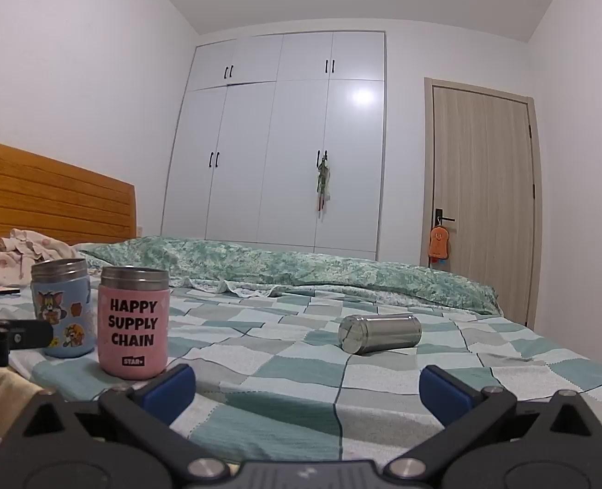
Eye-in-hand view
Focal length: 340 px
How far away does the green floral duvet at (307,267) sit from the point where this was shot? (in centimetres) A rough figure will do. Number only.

124

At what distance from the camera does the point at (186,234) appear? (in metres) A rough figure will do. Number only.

2.69

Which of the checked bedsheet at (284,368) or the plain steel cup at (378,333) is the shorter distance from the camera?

checked bedsheet

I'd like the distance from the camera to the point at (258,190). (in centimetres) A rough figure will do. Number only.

258

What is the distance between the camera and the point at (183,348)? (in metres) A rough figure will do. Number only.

0.45

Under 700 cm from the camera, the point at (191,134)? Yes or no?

Yes.

